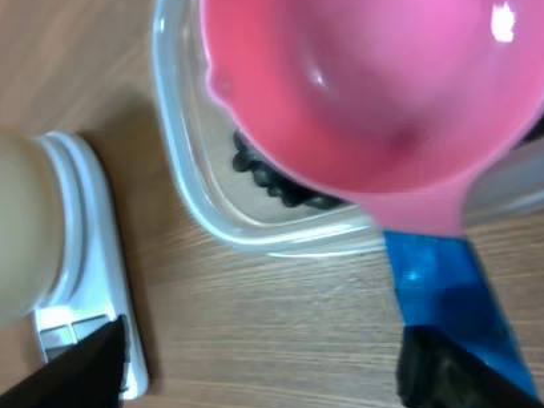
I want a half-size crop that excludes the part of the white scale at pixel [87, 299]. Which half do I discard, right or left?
Left.
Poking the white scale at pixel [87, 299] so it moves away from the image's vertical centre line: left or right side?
Right.
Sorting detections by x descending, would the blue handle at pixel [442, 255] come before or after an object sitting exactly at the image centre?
Before.
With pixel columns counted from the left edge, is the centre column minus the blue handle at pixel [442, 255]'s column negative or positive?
Negative.
